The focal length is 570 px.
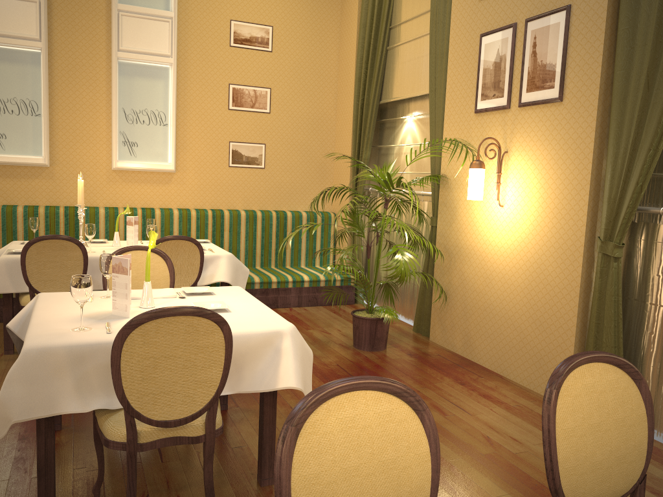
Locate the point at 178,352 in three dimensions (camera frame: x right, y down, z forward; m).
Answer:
(-0.56, 0.38, 2.11)

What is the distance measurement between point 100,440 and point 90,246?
2.89 metres

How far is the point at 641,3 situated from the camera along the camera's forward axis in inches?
130

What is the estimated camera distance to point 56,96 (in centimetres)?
589

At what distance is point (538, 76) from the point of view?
13.1ft

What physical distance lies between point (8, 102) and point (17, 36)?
65 cm

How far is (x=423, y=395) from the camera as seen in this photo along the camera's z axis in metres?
3.90

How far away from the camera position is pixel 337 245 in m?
7.17

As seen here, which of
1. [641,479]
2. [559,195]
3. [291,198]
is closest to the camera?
[641,479]

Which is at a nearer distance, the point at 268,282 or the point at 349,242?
the point at 268,282

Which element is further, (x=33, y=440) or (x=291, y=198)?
(x=291, y=198)

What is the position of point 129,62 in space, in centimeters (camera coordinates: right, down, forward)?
(-217, -201, 619)

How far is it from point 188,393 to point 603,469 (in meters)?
1.42

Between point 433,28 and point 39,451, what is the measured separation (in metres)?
4.58

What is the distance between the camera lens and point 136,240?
5092 millimetres

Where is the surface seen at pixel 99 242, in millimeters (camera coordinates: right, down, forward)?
(-2126, -56, 5258)

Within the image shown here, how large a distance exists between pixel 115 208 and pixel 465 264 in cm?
372

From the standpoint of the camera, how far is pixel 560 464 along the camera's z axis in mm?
1582

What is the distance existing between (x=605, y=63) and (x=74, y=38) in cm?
503

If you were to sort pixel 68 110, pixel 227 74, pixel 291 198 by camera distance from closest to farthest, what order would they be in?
1. pixel 68 110
2. pixel 227 74
3. pixel 291 198

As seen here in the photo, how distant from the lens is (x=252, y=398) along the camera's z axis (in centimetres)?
371

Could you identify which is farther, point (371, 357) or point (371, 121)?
point (371, 121)

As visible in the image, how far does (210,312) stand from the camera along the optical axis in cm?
210
